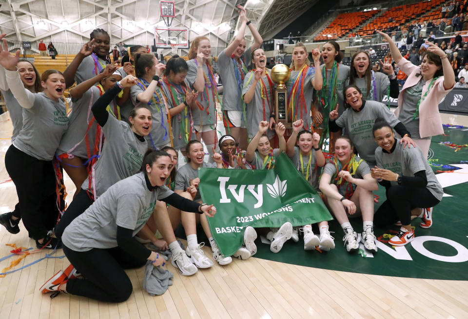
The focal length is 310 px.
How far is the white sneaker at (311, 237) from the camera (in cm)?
261.7
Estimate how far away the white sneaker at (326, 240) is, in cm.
258.2
